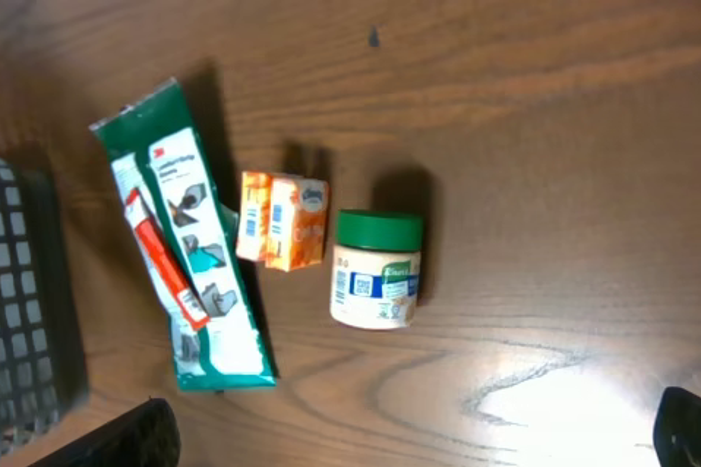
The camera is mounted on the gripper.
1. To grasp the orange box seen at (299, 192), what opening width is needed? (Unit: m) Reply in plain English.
Approximately 0.048 m.
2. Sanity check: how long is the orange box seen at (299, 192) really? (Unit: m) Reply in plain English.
It's 0.074 m long.
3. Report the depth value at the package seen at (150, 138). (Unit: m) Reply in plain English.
Roughly 0.454 m from the viewpoint.
